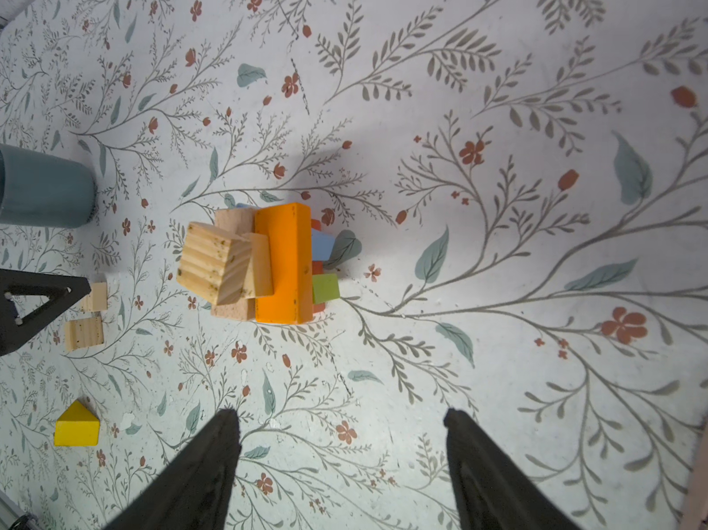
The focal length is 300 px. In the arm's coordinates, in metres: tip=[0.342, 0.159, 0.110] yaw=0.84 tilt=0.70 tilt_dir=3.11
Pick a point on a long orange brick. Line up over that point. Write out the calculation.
Long orange brick: pixel (284, 262)
Spot straight below the gripper: (416, 355)
Gap right in the image ≈ -0.050 m
Gap up in the image ≈ 0.052 m
Image right, in the arm's axes = (cos(yaw), sin(yaw)) = (cos(0.84), sin(0.84)) = (0.667, 0.745)
Image up, in the arm's axes = (-sin(yaw), cos(yaw)) = (-0.745, 0.667)
Move = gap right × image right + gap up × image up = -0.050 × (0.667, 0.745) + 0.052 × (-0.745, 0.667) = (-0.072, -0.003) m
Goal = tip + move = (0.342, 0.159) + (-0.072, -0.003) = (0.270, 0.156) m
Distance to move = √((-0.072)² + (-0.003)²) = 0.072 m
Lined up before moving (within 0.02 m)? 0.072 ≥ 0.02, so no
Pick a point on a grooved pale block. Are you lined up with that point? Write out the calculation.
Grooved pale block: pixel (213, 262)
Spot straight below the gripper: (416, 355)
Gap right in the image ≈ -0.067 m
Gap up in the image ≈ 0.050 m
Image right, in the arm's axes = (cos(yaw), sin(yaw)) = (cos(0.84), sin(0.84)) = (0.667, 0.745)
Image up, in the arm's axes = (-sin(yaw), cos(yaw)) = (-0.745, 0.667)
Move = gap right × image right + gap up × image up = -0.067 × (0.667, 0.745) + 0.050 × (-0.745, 0.667) = (-0.082, -0.017) m
Goal = tip + move = (0.342, 0.159) + (-0.082, -0.017) = (0.260, 0.142) m
Distance to move = √((-0.082)² + (-0.017)²) = 0.084 m
Lined up (within 0.02 m)? 0.084 ≥ 0.02, so no
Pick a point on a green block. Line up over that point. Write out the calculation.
Green block: pixel (324, 286)
Spot straight below the gripper: (416, 355)
Gap right in the image ≈ -0.043 m
Gap up in the image ≈ 0.039 m
Image right, in the arm's axes = (cos(yaw), sin(yaw)) = (cos(0.84), sin(0.84)) = (0.667, 0.745)
Image up, in the arm's axes = (-sin(yaw), cos(yaw)) = (-0.745, 0.667)
Move = gap right × image right + gap up × image up = -0.043 × (0.667, 0.745) + 0.039 × (-0.745, 0.667) = (-0.058, -0.006) m
Goal = tip + move = (0.342, 0.159) + (-0.058, -0.006) = (0.284, 0.153) m
Distance to move = √((-0.058)² + (-0.006)²) = 0.058 m
Lined up before moving (within 0.02 m)? 0.058 ≥ 0.02, so no
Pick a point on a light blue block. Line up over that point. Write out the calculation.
Light blue block: pixel (322, 242)
Spot straight below the gripper: (416, 355)
Gap right in the image ≈ -0.048 m
Gap up in the image ≈ 0.064 m
Image right, in the arm's axes = (cos(yaw), sin(yaw)) = (cos(0.84), sin(0.84)) = (0.667, 0.745)
Image up, in the arm's axes = (-sin(yaw), cos(yaw)) = (-0.745, 0.667)
Move = gap right × image right + gap up × image up = -0.048 × (0.667, 0.745) + 0.064 × (-0.745, 0.667) = (-0.080, 0.007) m
Goal = tip + move = (0.342, 0.159) + (-0.080, 0.007) = (0.262, 0.166) m
Distance to move = √((-0.080)² + 0.007²) = 0.080 m
Lined up before moving (within 0.02 m)? 0.080 ≥ 0.02, so no
